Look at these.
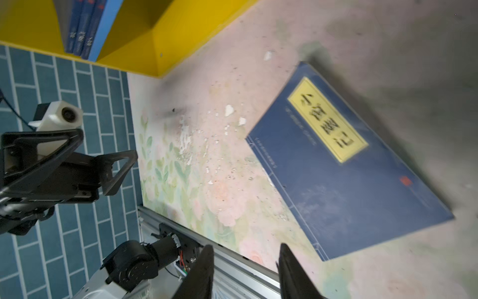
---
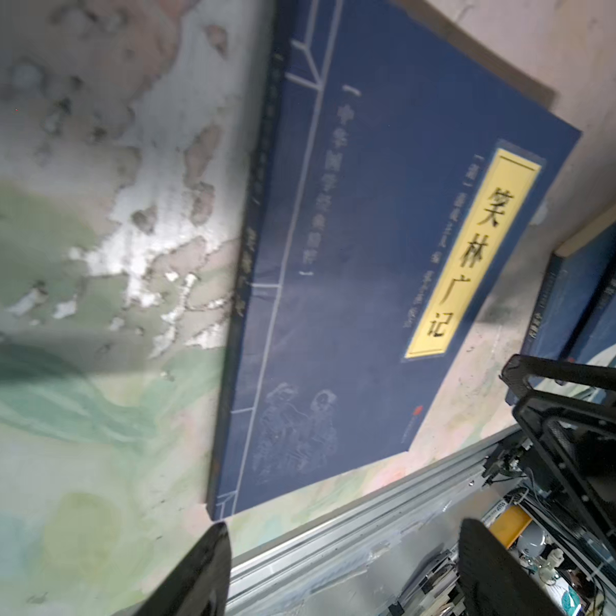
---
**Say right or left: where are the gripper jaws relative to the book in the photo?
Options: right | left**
left

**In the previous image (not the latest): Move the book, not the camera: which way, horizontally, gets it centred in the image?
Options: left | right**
right

